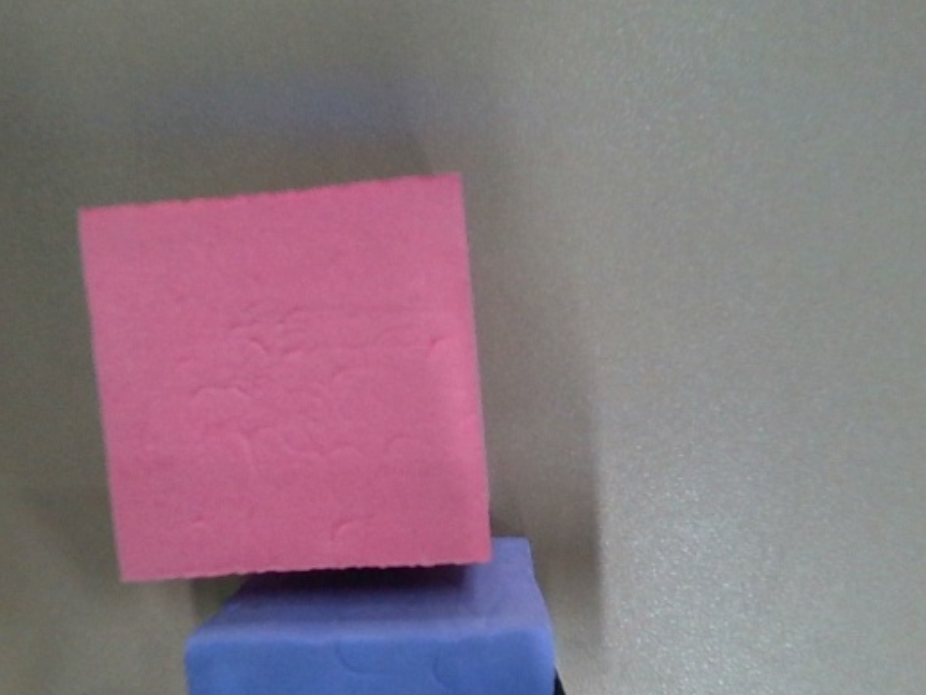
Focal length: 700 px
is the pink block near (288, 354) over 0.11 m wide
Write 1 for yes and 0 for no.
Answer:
0
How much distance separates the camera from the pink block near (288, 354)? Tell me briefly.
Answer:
The z-distance from the camera to the pink block near (288, 354) is 0.107 m.
